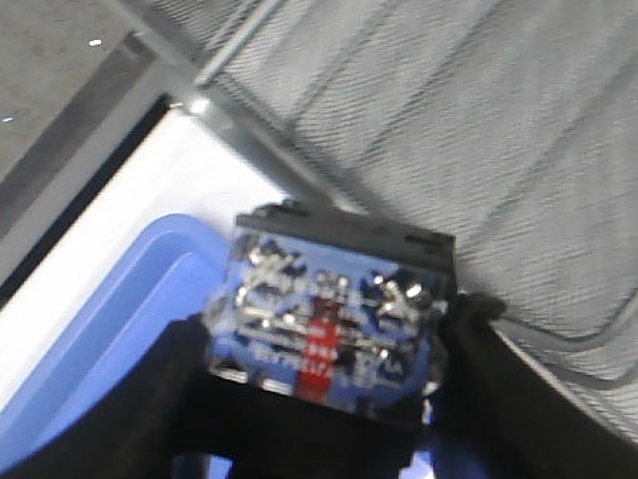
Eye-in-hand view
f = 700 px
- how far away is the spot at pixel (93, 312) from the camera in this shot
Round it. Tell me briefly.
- Measured from the camera, the spot at pixel (93, 312) is 20 inches away.
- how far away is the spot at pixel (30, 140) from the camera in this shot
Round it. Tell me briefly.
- Measured from the camera, the spot at pixel (30, 140) is 20 inches away.
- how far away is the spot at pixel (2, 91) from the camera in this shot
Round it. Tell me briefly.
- Measured from the camera, the spot at pixel (2, 91) is 21 inches away.
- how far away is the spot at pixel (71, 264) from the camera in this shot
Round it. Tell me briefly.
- Measured from the camera, the spot at pixel (71, 264) is 23 inches away.
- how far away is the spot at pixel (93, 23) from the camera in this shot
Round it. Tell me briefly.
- Measured from the camera, the spot at pixel (93, 23) is 20 inches away.
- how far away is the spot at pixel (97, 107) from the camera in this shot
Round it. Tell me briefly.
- Measured from the camera, the spot at pixel (97, 107) is 20 inches away.
